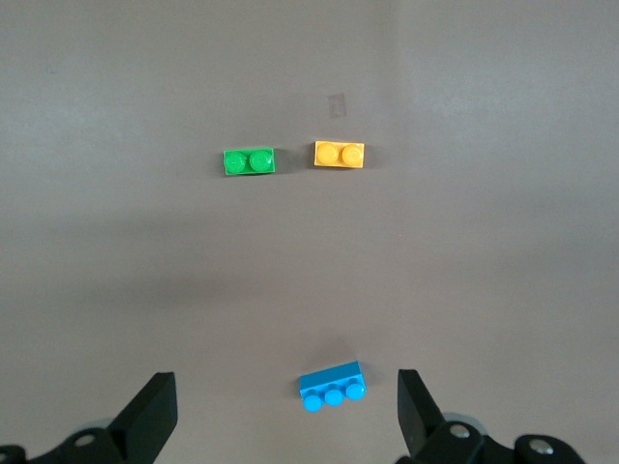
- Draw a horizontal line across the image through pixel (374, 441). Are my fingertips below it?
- no
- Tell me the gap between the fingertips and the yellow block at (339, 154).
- roughly 35.6 centimetres
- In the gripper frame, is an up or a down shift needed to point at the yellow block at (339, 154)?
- up
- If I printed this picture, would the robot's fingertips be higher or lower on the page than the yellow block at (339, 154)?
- lower
